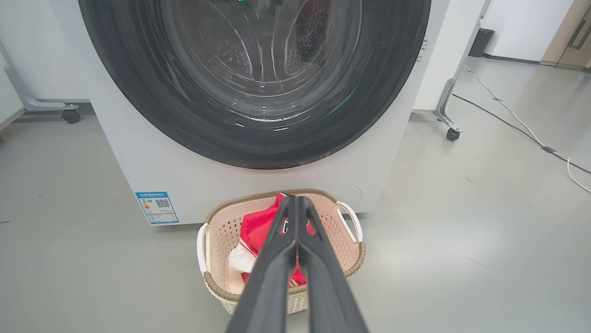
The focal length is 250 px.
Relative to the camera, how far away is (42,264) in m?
0.506

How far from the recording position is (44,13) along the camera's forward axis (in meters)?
0.657

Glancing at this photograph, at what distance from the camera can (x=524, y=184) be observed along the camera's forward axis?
0.836 metres

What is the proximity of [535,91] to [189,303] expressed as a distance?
104.10 inches

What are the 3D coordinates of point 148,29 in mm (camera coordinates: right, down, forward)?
(-207, -193, 340)

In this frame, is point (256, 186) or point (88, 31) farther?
point (256, 186)

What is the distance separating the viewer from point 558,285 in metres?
0.537

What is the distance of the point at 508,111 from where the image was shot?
1415 mm

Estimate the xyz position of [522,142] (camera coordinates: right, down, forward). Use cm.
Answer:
(106.6, -11.4, 109.9)

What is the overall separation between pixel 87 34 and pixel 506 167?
1.267 m

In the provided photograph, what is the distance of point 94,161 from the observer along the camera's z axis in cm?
77.3

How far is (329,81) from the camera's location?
1.410ft

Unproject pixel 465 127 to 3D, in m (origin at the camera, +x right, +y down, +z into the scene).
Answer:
(0.832, -0.193, 1.172)

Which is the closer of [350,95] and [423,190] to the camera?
[350,95]

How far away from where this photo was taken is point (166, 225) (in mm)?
612

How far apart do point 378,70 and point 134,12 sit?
0.355 m

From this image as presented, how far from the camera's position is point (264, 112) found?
0.452 meters

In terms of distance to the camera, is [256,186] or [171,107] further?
[256,186]

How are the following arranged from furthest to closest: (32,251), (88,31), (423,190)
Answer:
(423,190) → (32,251) → (88,31)

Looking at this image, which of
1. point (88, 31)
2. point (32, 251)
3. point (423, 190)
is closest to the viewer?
point (88, 31)

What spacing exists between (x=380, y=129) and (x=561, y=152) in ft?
3.968

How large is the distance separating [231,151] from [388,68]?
0.964 feet

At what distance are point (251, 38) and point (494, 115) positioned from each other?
1.536 meters
